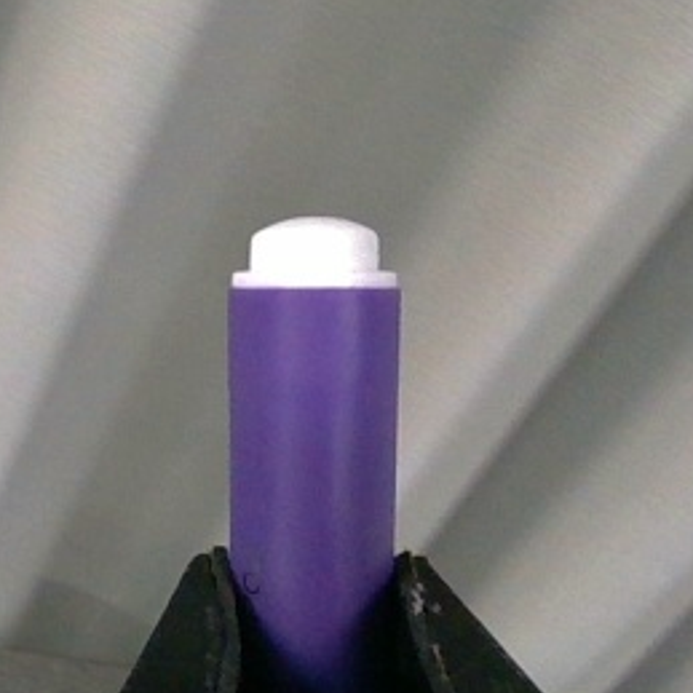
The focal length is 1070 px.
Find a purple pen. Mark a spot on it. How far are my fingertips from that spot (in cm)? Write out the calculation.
Where the fingertips would meet: pixel (296, 599), depth ~ 10.2 cm
Purple pen: pixel (314, 317), depth ~ 8.7 cm
Ahead = object depth - fingertip depth = 8.7 - 10.2 = -1.5 cm
Right of the fingertips ~ 0.0 cm
Down from the fingertips ~ -2.6 cm
Distance = sqrt(ahead**2 + right**2 + down**2) = sqrt((-1.5)**2 + 0.0**2 + (-2.6)**2) = 3.0 cm
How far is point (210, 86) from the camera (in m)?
0.307
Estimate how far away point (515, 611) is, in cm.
50.9
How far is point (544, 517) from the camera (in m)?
0.489
